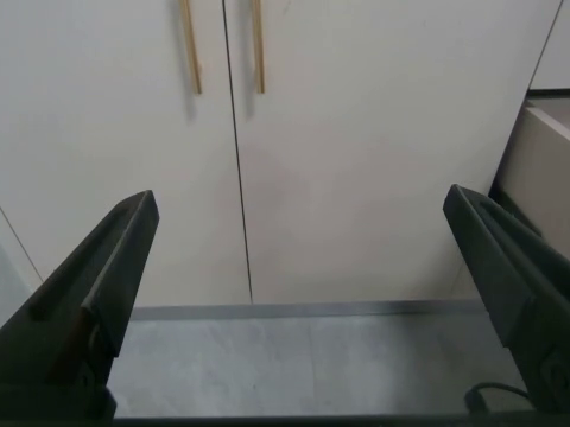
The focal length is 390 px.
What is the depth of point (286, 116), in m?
0.552
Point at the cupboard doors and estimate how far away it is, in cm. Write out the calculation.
Pixel: (372, 131)
Edges: (239, 151), (501, 151)
Span in the image = 501 − 239 = 262 px
True span ≈ 40.1 cm
Depth = focal length × true span ÷ span in the image = 390 × 40.1 ÷ 262 = 59.7 cm
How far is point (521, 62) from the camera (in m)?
0.512
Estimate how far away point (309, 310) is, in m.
0.884
